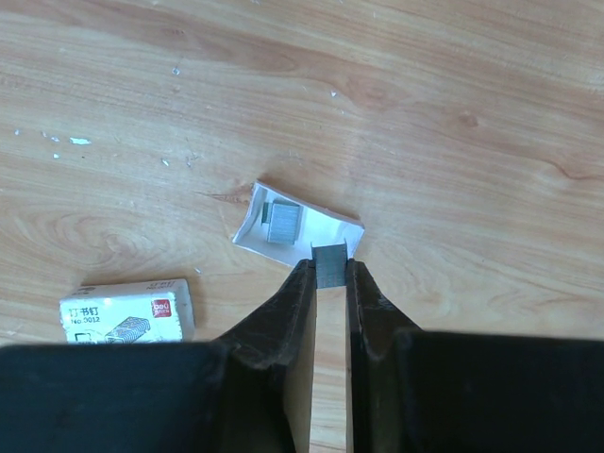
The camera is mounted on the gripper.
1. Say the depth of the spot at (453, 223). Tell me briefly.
Estimated at 7.7 in.
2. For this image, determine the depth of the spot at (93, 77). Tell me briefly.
7.1 in or so.
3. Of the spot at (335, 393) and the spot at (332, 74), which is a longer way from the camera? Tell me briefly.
Probably the spot at (335, 393).
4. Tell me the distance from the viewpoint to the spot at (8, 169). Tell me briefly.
7.5 in, roughly.
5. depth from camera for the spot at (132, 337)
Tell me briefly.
Around 7.6 in.
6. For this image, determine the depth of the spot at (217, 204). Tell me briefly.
Roughly 7.7 in.
